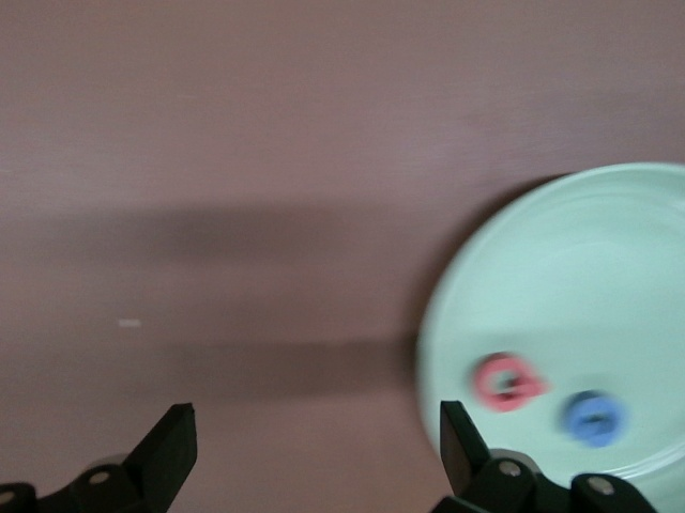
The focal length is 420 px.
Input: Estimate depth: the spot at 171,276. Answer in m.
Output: 0.233 metres
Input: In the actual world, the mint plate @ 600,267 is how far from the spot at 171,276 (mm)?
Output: 236 millimetres
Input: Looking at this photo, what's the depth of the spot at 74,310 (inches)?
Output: 9.3 inches
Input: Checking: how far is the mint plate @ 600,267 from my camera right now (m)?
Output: 0.221 metres
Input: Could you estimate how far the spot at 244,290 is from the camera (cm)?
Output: 23.3 centimetres
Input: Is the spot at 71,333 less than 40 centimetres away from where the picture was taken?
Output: yes
